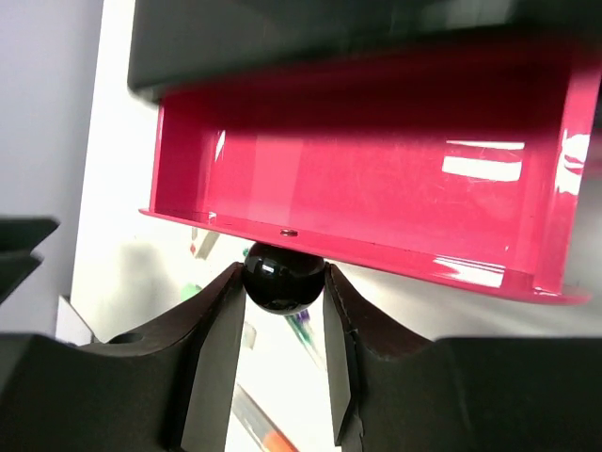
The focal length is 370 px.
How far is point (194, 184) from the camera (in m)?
0.198
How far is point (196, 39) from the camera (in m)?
0.122
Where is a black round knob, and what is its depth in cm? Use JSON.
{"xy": [283, 280], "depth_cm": 12.7}
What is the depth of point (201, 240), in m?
0.412
